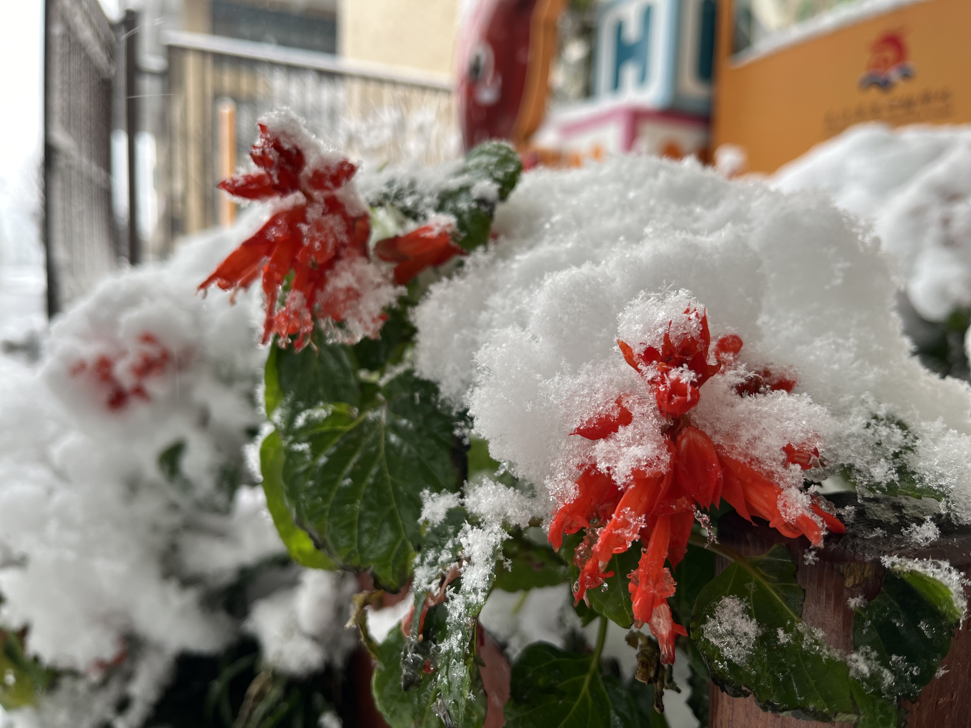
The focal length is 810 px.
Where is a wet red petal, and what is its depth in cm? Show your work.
Pixel: (631, 512)
Edge pixels: (598, 560), (668, 467)
Apparent span = √((668 - 598)² + (560 - 467)²) = 116 px
True span ≈ 2.7 cm
Depth = focal length × true span / apparent span = 810 × 2.7 / 116 = 18.9 cm
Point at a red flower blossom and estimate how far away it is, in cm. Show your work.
Pixel: (678, 477)
Edge pixels: (634, 616), (739, 340)
Apparent span = √((739 - 634)² + (616 - 340)²) = 295 px
True span ≈ 7.2 cm
Depth = focal length × true span / apparent span = 810 × 7.2 / 295 = 19.8 cm
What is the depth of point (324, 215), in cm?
26.0
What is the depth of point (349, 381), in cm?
28.9
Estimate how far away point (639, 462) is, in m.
0.19
